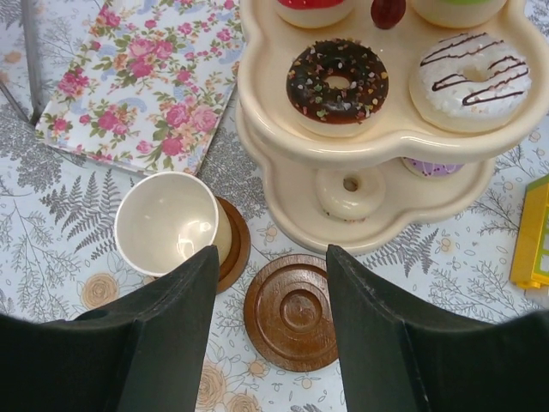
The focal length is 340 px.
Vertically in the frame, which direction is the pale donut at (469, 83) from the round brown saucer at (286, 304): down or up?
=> up
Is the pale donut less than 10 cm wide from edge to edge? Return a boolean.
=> true
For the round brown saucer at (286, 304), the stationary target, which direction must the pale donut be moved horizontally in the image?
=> left
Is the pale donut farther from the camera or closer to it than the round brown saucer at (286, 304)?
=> closer
